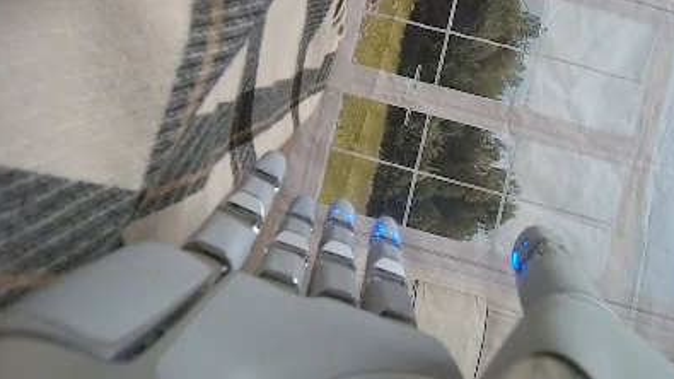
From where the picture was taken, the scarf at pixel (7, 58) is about 111 millimetres away.
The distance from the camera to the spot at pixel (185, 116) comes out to 155 millimetres.
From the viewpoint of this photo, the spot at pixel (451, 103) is 538 millimetres away.
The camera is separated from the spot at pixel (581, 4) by 525 millimetres.
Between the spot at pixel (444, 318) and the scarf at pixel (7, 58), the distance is 510 millimetres.
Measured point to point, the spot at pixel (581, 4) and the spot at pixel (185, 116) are 595 millimetres apart.
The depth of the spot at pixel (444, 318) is 515 millimetres.
